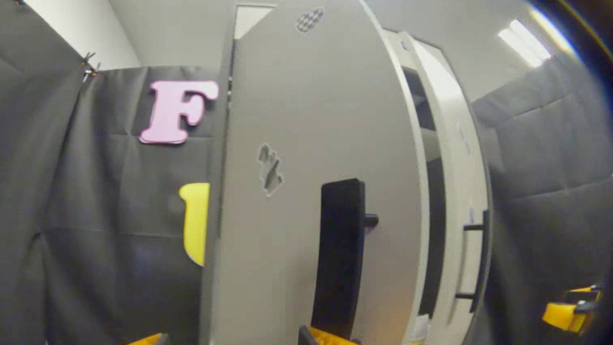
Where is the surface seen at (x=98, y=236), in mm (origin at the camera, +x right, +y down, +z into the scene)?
(-694, 235, 648)

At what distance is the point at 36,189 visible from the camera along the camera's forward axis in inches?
20.15

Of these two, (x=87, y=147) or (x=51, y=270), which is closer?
(x=51, y=270)

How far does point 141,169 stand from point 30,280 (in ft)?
2.028

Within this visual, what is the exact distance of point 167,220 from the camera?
0.767 meters

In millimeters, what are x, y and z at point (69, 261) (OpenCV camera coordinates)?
(-786, 331, 556)

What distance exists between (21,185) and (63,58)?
2.096 ft

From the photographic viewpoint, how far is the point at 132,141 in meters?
0.812

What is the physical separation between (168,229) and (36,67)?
0.884m

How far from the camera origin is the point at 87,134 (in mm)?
728

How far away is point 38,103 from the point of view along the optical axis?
0.515 meters

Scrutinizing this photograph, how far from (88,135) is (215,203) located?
83.2 centimetres

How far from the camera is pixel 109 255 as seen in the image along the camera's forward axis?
0.645 metres

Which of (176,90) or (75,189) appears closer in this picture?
(75,189)

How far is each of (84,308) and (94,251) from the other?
0.254 meters

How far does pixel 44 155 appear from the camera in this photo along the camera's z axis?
0.561 meters

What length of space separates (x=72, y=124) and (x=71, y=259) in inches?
24.40

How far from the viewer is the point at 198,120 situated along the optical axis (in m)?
0.918

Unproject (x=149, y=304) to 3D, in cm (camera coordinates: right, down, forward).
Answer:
(-50.5, 50.8, 65.1)

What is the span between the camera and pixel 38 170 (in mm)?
526
